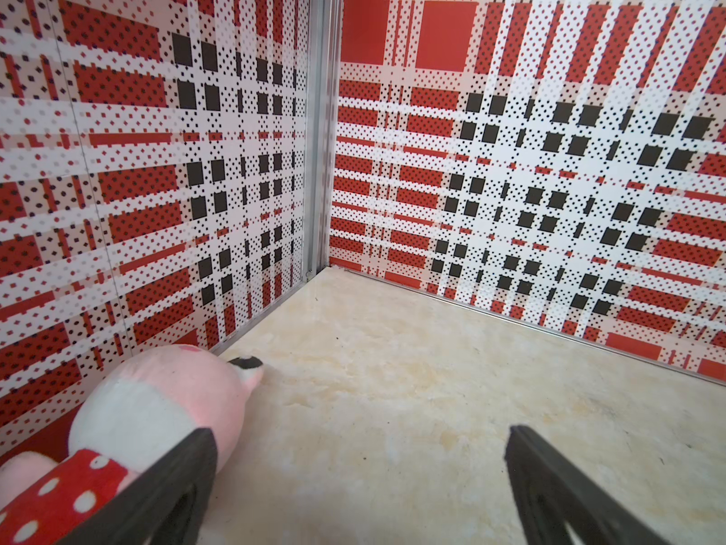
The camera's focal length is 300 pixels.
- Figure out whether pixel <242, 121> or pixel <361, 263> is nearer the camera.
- Pixel <242, 121>
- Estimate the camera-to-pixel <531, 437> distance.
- 8.9 cm
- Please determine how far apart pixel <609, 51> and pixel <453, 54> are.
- 17.7 cm
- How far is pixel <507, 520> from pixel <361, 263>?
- 41.5 cm
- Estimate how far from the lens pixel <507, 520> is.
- 22.8 cm
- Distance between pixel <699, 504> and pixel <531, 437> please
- 31.4 cm
